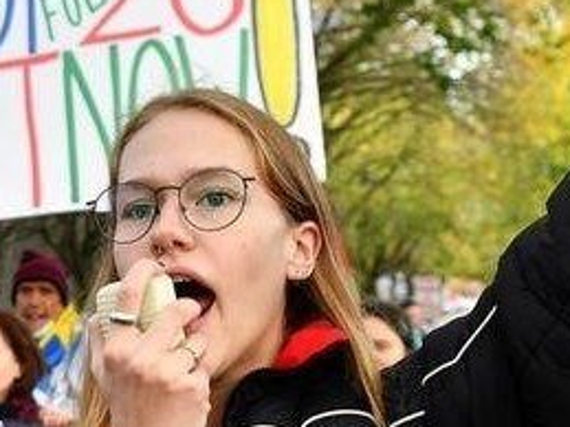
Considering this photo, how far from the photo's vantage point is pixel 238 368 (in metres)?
1.72

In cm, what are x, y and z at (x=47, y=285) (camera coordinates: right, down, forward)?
(-92, 28, 699)

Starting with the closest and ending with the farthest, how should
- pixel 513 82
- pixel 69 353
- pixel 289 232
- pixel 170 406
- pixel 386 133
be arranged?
1. pixel 170 406
2. pixel 289 232
3. pixel 69 353
4. pixel 513 82
5. pixel 386 133

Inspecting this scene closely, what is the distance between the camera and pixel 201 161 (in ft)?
5.57

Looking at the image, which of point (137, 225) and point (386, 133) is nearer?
point (137, 225)

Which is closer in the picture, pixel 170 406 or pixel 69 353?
pixel 170 406

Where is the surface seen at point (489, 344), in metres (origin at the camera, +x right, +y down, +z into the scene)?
(0.20, 0.13, 1.69)

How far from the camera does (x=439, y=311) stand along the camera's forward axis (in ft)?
131

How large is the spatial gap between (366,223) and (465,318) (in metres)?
39.7

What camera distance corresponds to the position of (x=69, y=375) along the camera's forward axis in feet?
18.5

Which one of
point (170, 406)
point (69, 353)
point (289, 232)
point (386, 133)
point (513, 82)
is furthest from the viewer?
point (386, 133)

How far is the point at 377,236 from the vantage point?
43.0 metres

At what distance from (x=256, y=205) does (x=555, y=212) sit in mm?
288

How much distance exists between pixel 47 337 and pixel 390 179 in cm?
3092

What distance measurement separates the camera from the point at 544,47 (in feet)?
86.8

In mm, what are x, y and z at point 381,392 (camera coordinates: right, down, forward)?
(94, 175, 1722)

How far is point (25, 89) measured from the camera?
20.9ft

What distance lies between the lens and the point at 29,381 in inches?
220

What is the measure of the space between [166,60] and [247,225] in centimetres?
468

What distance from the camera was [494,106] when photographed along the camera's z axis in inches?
1072

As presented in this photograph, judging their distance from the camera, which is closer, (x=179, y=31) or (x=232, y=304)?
(x=232, y=304)

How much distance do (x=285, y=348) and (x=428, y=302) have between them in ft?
131

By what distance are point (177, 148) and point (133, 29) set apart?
4769 mm
